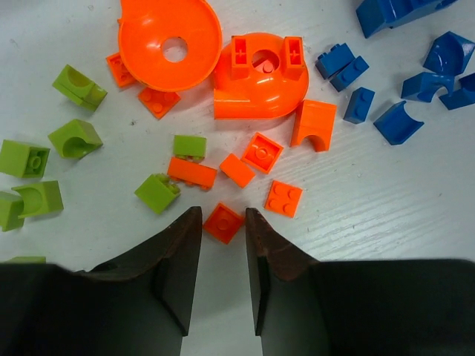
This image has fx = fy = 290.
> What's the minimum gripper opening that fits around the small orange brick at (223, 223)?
around 16 mm
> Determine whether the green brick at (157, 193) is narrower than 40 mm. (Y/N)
Y
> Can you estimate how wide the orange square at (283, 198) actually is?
around 17 mm
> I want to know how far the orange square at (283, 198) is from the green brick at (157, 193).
around 64 mm
